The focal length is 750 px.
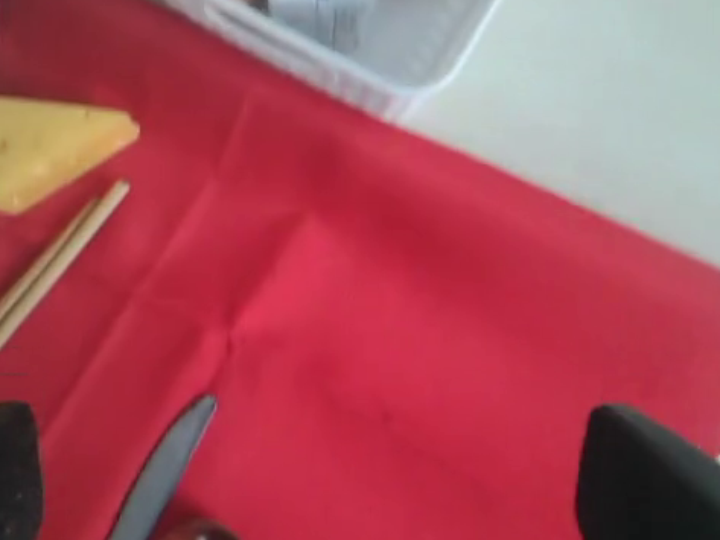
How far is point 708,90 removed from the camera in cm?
36.2

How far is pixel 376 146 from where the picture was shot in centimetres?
33.8

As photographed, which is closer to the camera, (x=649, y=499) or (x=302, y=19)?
(x=649, y=499)

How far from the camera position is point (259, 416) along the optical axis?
33.1 cm

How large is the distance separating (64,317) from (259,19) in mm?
159

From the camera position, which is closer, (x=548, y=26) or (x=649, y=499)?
(x=649, y=499)

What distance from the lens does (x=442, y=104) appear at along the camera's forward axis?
0.35m

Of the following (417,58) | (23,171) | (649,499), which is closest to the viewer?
(649,499)

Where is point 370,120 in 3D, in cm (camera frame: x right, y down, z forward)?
(0.5, -6.7, 33.7)

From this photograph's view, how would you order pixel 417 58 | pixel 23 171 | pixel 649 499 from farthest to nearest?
pixel 417 58 > pixel 23 171 > pixel 649 499

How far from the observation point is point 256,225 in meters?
0.34

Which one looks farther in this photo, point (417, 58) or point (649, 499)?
point (417, 58)

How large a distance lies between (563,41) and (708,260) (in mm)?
120

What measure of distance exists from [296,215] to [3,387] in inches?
5.94

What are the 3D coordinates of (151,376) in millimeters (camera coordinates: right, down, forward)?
(-93, 47, 330)

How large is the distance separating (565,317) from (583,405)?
3.9 centimetres

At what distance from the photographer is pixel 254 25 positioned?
11.22 inches

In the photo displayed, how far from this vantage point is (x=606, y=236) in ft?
1.11

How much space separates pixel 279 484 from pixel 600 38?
0.831 ft

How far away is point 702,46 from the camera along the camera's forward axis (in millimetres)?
365

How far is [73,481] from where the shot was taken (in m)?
0.33

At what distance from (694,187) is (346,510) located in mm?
215

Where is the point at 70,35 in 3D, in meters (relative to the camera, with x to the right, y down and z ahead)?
(-0.134, -0.108, 0.338)
